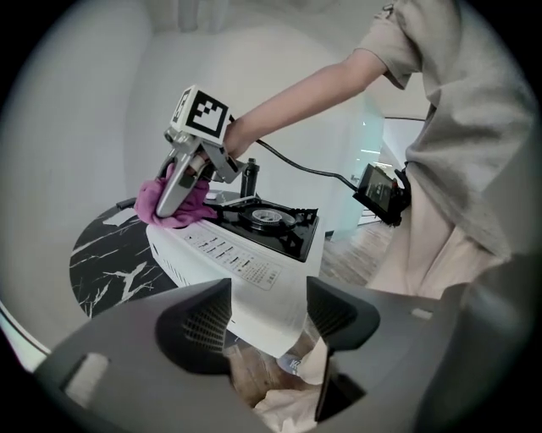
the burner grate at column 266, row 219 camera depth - 0.29 m
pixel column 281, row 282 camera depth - 0.12 m
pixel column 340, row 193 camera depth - 1.71 m
